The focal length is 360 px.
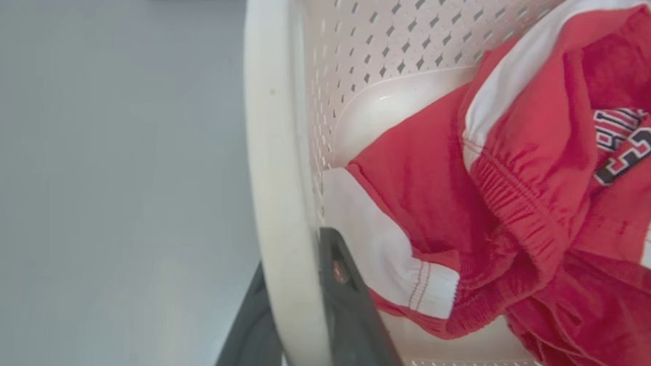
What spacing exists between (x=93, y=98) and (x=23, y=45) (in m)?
0.119

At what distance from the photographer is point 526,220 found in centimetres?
14.9

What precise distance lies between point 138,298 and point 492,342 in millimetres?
331

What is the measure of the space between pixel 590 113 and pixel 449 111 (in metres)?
0.061

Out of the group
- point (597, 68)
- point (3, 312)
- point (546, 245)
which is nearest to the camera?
point (546, 245)

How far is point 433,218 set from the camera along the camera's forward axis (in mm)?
179

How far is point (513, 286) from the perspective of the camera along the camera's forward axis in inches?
6.47

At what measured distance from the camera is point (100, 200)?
372 millimetres

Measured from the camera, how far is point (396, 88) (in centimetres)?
21.6

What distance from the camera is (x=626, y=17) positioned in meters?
0.168

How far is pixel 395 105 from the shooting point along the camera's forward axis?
0.216 metres

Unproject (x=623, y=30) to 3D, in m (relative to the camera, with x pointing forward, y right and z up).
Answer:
(0.172, 0.146, 0.075)

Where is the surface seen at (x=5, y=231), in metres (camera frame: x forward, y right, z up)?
(0.358, -0.347, -0.053)

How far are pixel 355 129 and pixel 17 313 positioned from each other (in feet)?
1.317

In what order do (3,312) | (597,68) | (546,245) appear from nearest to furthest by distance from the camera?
1. (546,245)
2. (597,68)
3. (3,312)

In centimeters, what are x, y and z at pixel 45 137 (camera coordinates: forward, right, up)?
(38.2, -31.7, 5.2)

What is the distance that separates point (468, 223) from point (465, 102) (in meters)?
0.061

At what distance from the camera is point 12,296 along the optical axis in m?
0.347

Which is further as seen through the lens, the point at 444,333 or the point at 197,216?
the point at 197,216

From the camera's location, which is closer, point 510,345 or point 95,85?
point 510,345

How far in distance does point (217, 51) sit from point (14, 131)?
0.250 meters

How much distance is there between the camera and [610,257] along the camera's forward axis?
0.159 metres

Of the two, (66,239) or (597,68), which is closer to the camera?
(597,68)
